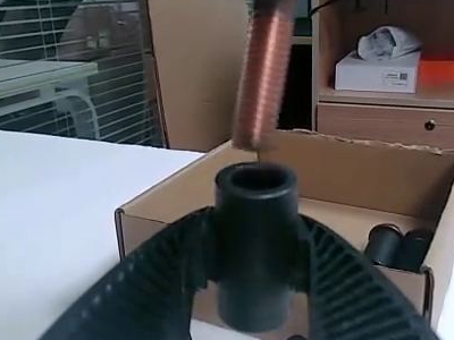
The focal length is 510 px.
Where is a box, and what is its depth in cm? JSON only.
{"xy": [431, 206], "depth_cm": 41.5}
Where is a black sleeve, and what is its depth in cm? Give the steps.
Pixel: (255, 257)
Endpoints: (258, 162), (258, 332)
Size in the image = 332 - 162 = 170 px
Actual size: about 4.5 cm
Distance = focal length * actual size / size in the image = 510 * 4.5 / 170 = 13.5 cm
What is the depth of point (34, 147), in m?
0.594
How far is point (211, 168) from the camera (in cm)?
38.5
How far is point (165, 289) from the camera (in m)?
0.103
